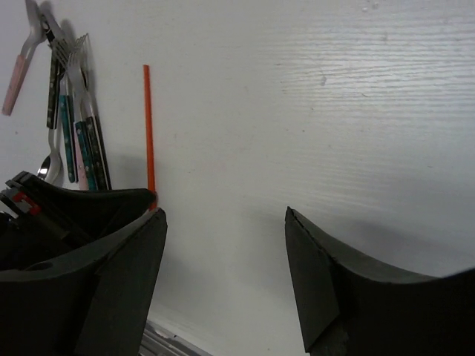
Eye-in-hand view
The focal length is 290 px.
The distance from the fingertips to the orange chopstick is 19.5 cm.
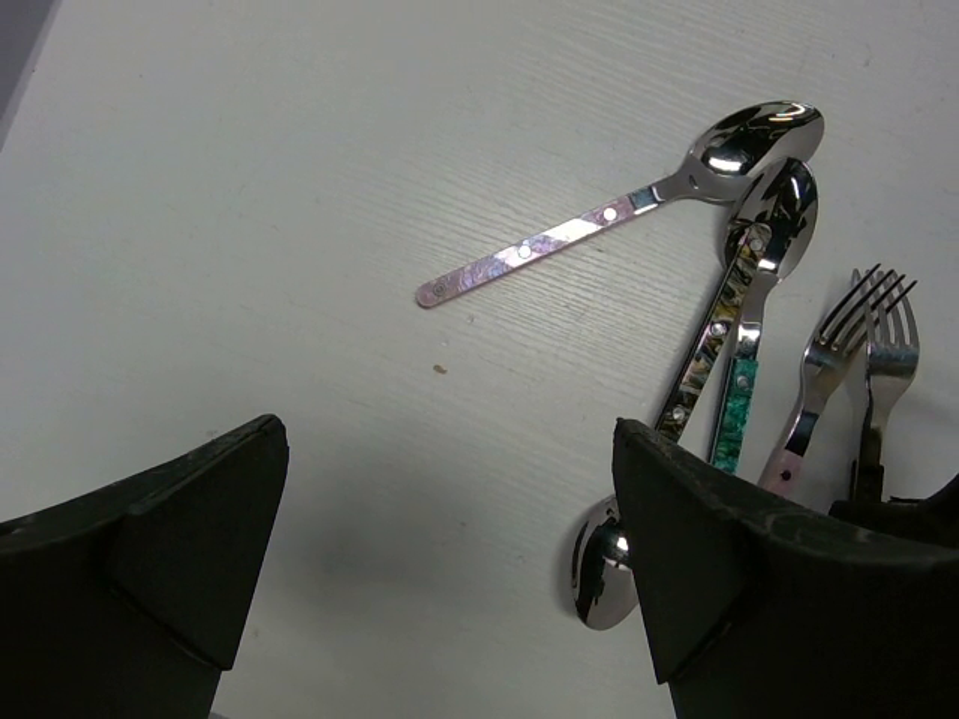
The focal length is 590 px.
The distance from the fingertips to the teal handle is 19.7 cm.
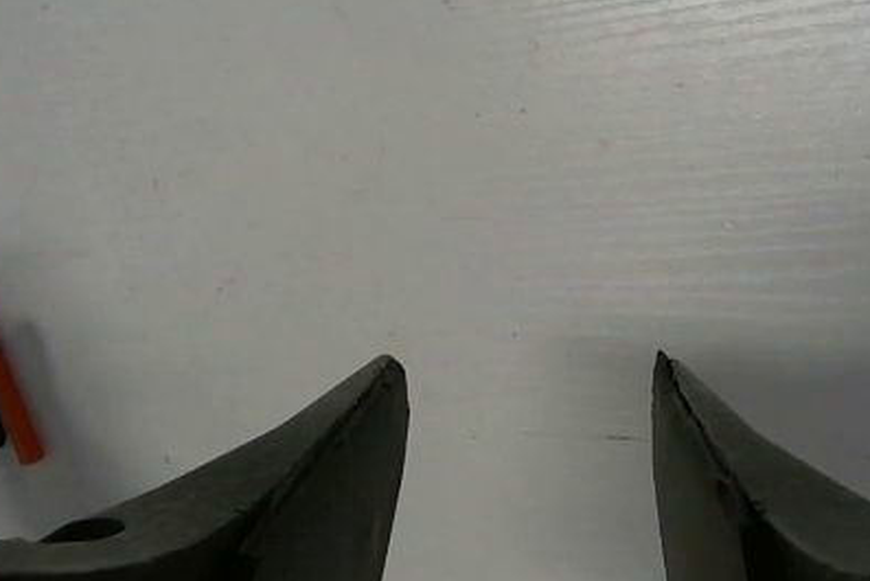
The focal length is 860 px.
The distance from the fingertips to the ridged orange chopstick is 27.2 cm.
